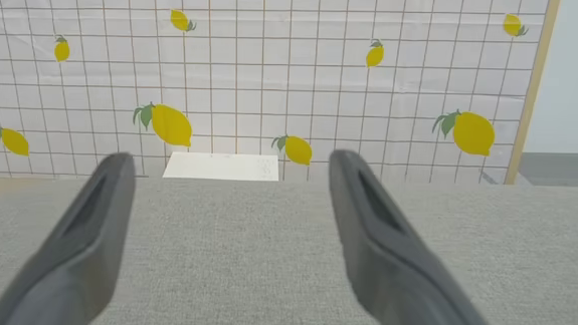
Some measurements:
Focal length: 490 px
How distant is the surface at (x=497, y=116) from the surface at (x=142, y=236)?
80.9 centimetres

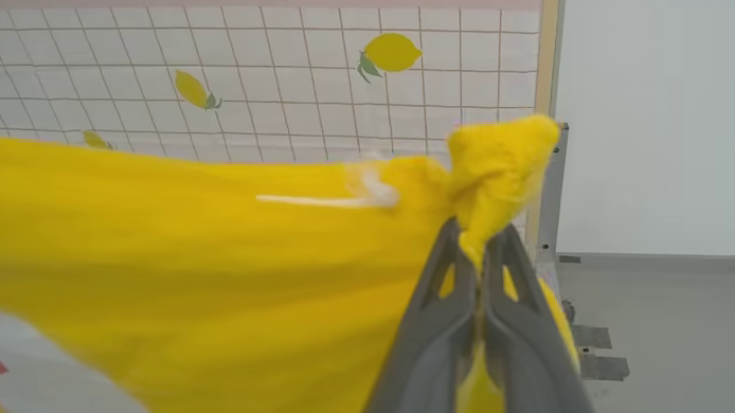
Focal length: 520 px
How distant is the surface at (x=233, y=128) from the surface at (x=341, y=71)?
18.7 centimetres

